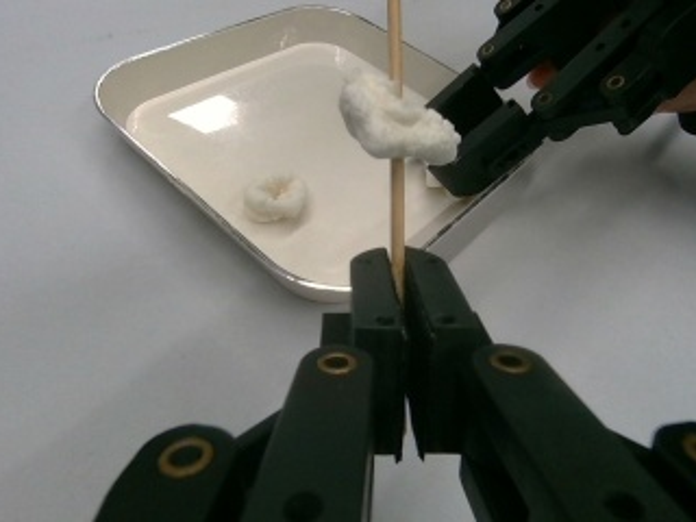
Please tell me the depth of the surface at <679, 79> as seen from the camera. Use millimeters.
151 mm.
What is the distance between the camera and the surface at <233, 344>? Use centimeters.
14.9 cm.
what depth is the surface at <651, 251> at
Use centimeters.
20.8 cm.
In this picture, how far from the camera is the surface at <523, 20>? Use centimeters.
19.0 cm.
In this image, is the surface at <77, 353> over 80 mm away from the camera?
Yes.
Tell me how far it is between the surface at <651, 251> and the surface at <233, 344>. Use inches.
7.2 in.
